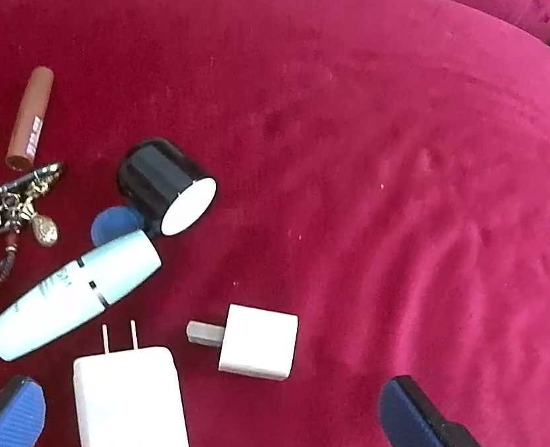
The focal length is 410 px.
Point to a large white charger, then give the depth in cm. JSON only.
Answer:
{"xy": [130, 413], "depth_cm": 13.8}

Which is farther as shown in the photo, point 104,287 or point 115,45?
point 115,45

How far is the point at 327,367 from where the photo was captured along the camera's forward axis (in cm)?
18.3

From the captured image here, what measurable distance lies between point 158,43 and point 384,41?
0.178 m

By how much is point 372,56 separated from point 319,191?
0.457 feet

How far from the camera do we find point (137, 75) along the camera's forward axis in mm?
242

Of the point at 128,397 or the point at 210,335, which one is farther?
the point at 210,335

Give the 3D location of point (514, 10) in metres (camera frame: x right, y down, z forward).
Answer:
(0.316, -0.276, 0.407)

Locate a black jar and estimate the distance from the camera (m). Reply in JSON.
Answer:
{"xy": [166, 184], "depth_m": 0.172}

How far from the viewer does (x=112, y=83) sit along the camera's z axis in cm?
23.6

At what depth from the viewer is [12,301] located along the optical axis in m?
0.165

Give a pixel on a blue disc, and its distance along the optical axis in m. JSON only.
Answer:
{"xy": [113, 223], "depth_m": 0.190}

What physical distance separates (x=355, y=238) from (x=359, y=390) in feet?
0.259

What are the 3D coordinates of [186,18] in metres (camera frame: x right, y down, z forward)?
(-0.062, -0.157, 0.277)

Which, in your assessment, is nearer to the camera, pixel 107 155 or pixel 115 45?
pixel 107 155

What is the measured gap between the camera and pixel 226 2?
29.4 centimetres

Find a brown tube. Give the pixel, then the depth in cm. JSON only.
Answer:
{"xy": [30, 117], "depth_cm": 20.0}

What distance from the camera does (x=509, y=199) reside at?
0.837 feet

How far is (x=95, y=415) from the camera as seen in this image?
0.135 metres

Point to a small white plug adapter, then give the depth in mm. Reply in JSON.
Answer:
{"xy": [258, 341], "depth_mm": 158}

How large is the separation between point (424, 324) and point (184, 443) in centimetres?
13.5

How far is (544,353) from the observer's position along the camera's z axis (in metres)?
0.212

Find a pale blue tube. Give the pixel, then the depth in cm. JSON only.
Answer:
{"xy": [75, 300], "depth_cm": 15.5}
